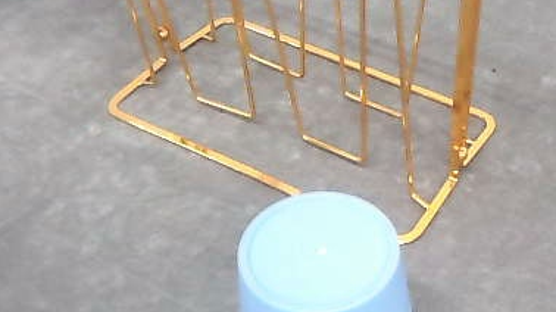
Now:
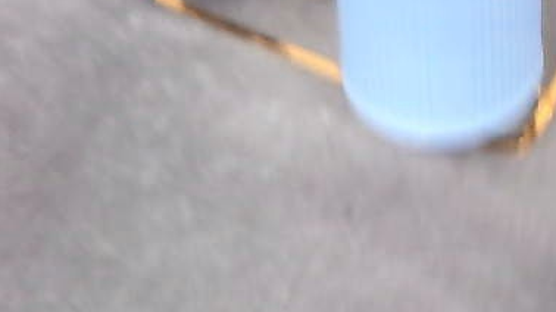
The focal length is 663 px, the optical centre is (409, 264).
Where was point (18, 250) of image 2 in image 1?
out of view
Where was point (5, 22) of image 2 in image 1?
out of view
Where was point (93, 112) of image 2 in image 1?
[45, 196]
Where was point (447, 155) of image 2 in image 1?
hidden
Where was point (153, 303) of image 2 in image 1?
out of view
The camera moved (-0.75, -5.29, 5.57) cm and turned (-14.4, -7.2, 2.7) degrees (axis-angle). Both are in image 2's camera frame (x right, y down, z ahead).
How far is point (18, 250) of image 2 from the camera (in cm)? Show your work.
In image 1: out of view, so can't triangulate
Depth: about 30.5 cm
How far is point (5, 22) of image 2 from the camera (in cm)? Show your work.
In image 1: out of view, so can't triangulate
Depth: about 36.5 cm
